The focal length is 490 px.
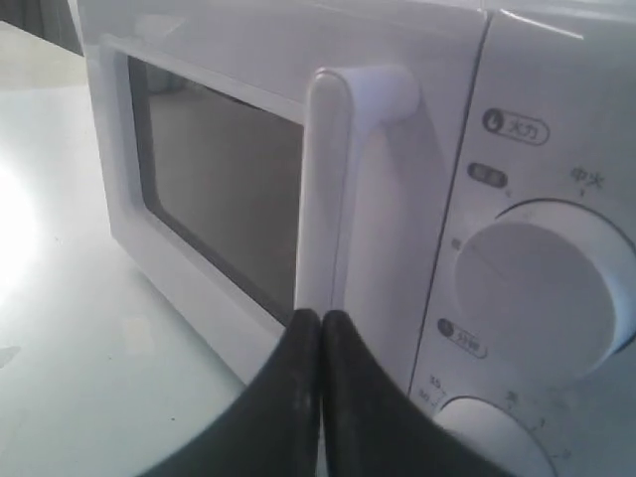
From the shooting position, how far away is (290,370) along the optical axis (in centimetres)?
8.7

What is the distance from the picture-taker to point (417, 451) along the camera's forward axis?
2.55 inches

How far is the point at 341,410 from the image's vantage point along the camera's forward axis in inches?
3.00

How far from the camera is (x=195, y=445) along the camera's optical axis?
0.064 meters

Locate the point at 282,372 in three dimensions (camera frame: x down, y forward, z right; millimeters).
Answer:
(27, 86, -6)

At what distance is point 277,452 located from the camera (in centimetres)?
6.3

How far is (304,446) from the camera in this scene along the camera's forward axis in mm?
66

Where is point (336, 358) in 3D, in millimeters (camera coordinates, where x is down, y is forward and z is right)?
(27, 93, 4)

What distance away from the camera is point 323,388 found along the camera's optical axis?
90 millimetres

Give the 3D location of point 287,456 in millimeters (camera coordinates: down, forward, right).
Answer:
(30, 62, -4)

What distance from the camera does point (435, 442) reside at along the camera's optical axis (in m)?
0.068

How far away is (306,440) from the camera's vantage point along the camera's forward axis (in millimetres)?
69
